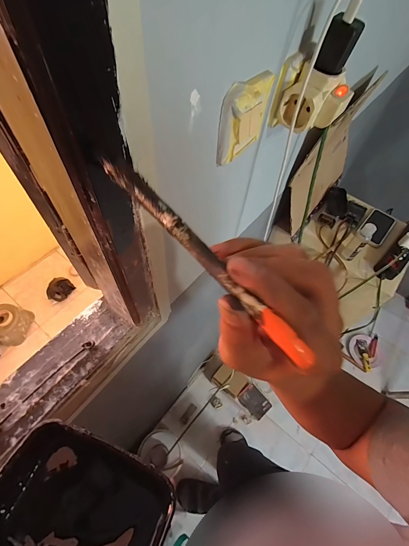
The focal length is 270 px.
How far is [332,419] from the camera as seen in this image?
32.3 centimetres

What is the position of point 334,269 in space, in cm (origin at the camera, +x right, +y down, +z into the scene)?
(36.9, -1.0, 76.9)

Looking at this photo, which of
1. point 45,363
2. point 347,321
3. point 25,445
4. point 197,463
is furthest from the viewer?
point 197,463

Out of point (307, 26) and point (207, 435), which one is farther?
point (207, 435)

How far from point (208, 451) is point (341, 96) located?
4.920 ft

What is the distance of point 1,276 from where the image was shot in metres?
1.927

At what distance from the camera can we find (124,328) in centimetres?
45.4

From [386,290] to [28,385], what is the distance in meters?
0.810

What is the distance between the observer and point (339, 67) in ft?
1.016

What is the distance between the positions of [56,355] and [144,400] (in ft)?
3.380

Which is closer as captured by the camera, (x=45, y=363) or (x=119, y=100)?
(x=119, y=100)

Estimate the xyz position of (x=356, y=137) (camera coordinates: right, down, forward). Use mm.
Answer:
(881, -787, 1570)

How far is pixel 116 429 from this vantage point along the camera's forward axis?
4.000ft

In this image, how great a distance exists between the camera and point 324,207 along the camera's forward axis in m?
0.827

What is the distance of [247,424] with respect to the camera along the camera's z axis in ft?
4.572

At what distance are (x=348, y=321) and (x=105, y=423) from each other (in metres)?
1.095

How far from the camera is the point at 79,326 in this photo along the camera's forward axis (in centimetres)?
45.7

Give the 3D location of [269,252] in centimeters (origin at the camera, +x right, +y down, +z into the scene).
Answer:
(4.0, -1.3, 16.7)

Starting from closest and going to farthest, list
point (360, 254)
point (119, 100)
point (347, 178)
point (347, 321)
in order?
point (119, 100) < point (360, 254) < point (347, 321) < point (347, 178)

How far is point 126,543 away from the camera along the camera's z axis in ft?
0.898

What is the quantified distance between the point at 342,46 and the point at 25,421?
0.608 meters

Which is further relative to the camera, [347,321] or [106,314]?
[347,321]

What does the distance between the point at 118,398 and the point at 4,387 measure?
3.107 feet
